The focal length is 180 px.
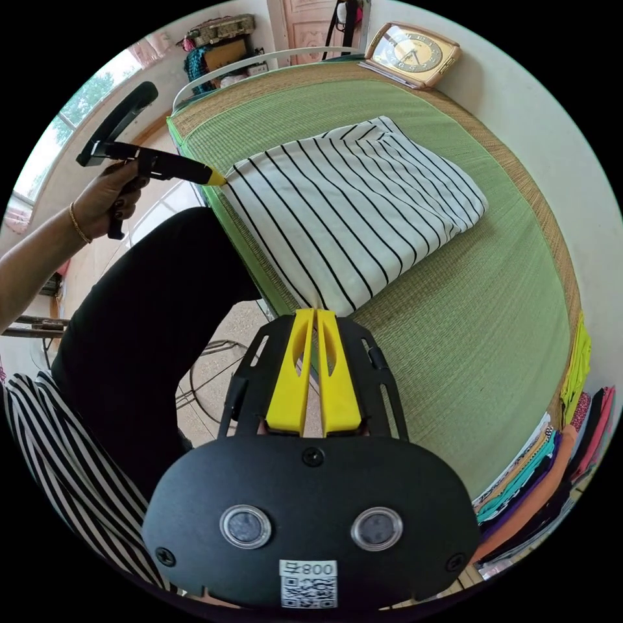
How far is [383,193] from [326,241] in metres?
0.09

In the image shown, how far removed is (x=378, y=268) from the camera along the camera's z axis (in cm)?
15.3

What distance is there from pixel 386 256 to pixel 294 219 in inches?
3.68

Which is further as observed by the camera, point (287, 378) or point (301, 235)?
point (301, 235)

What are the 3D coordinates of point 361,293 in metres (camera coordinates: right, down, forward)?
(0.044, -0.021, 0.155)

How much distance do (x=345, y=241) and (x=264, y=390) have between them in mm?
142

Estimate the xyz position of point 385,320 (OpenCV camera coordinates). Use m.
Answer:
(0.077, 0.002, 0.177)

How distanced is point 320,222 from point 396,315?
0.12 meters

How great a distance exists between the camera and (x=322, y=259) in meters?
0.16

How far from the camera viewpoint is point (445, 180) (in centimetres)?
16.5

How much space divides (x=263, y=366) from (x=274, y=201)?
0.538 ft

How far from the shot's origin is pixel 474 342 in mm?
172

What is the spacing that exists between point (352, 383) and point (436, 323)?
16.2cm

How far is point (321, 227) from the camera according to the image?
6.26 inches

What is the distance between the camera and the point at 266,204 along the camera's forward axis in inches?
6.37

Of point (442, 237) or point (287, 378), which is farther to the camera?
point (442, 237)

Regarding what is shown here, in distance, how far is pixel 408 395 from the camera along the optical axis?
17.0 centimetres

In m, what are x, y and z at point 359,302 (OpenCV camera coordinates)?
(0.044, -0.014, 0.159)

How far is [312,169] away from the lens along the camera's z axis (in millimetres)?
166

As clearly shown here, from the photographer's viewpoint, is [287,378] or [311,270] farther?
[311,270]

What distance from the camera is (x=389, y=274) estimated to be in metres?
0.16
